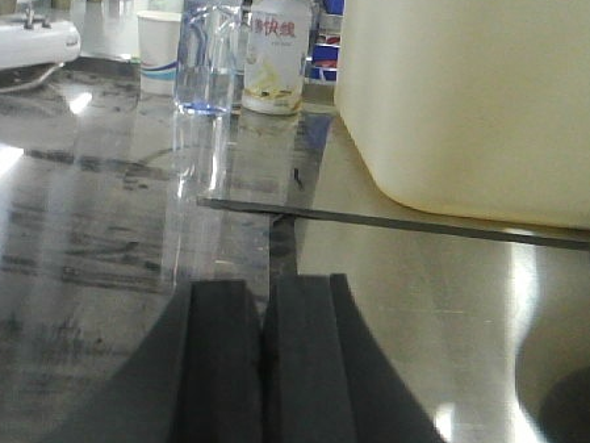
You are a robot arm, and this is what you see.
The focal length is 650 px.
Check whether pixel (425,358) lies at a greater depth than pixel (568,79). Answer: no
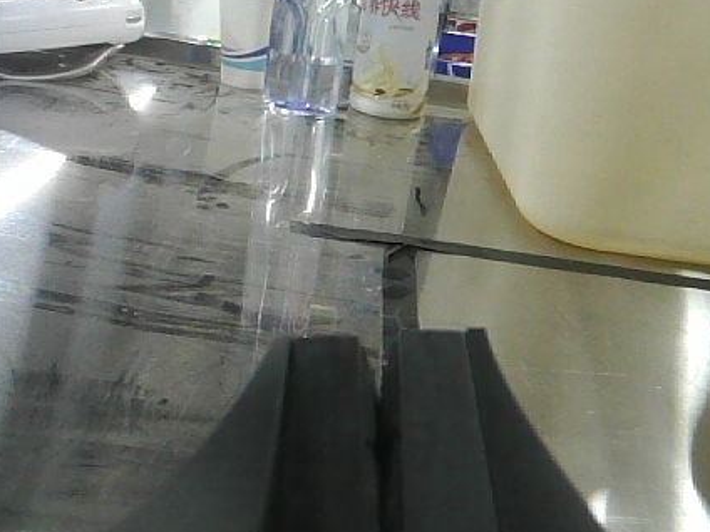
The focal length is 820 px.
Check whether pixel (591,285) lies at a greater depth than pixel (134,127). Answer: no
